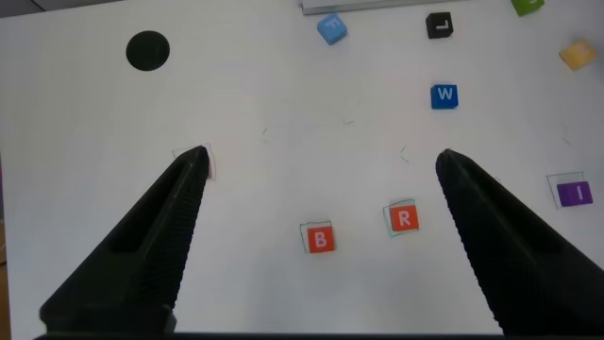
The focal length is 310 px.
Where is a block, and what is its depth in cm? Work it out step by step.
Location: (332, 28)
Edges: (324, 18), (340, 39)
Apparent size = √((340 - 324)² + (39 - 18)²) = 26 px
True size ≈ 3.4 cm
Distance from the camera = focal length · true size / apparent size = 310 · 3.4 / 26 = 40.5 cm
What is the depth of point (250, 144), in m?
0.399
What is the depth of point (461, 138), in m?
0.410
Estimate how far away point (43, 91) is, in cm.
40.1
